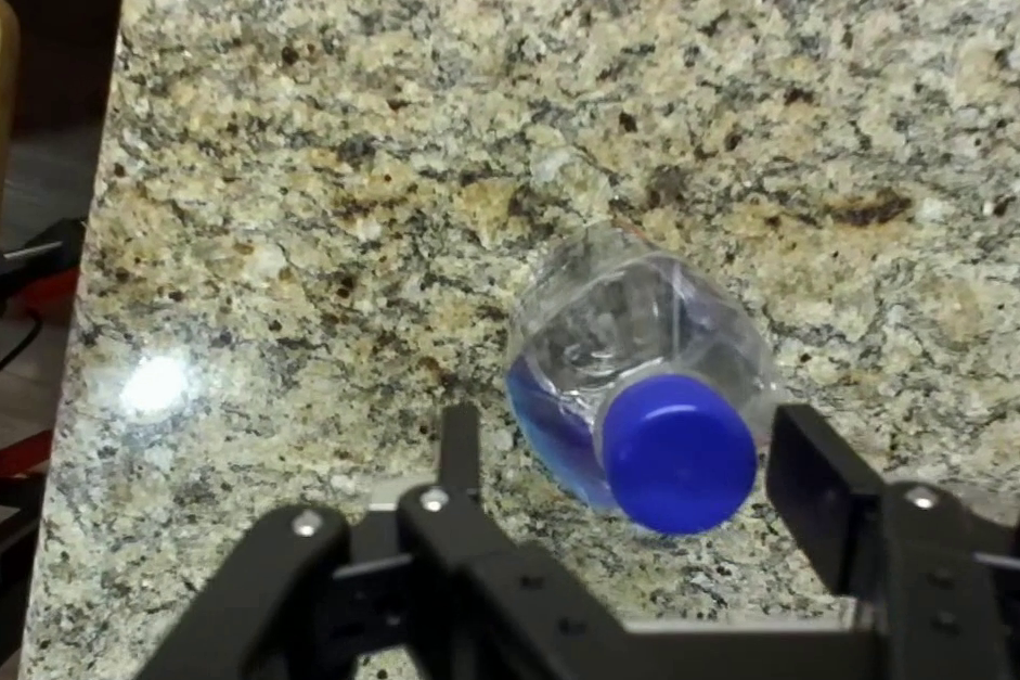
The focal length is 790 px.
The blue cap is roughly 29 millimetres across.
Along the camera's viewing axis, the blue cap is 155 millimetres out.
